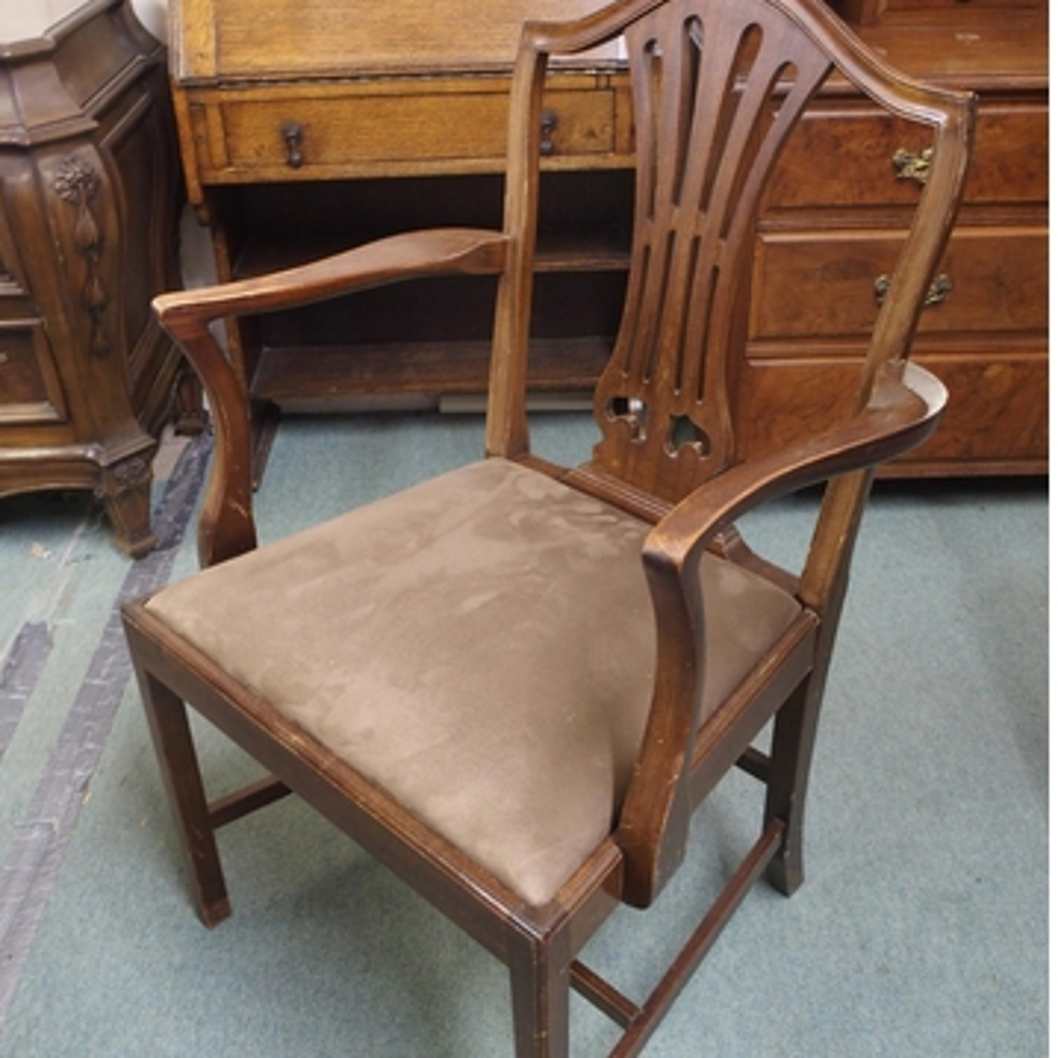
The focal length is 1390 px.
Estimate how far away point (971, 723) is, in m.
1.616
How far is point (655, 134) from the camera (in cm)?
120.4
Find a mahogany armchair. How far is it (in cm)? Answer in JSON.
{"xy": [549, 579], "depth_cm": 115.8}
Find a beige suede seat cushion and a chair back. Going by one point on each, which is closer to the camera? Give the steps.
Beige suede seat cushion: at (470, 655), depth ≈ 107.6 cm
Chair back: at (708, 204), depth ≈ 119.1 cm
Compare the depths: 107.6 < 119.1
Answer: beige suede seat cushion
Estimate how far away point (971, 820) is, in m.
1.491
